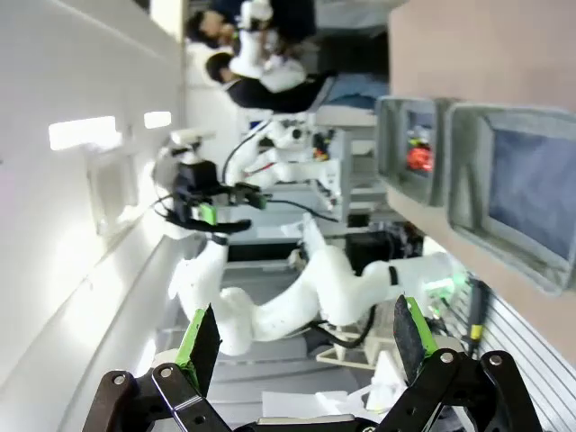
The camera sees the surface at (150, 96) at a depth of 3.96 m.
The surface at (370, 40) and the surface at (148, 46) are 3.18 m apart.
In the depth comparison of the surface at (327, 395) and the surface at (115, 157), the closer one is the surface at (327, 395).
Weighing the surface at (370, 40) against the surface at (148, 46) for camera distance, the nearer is the surface at (370, 40).
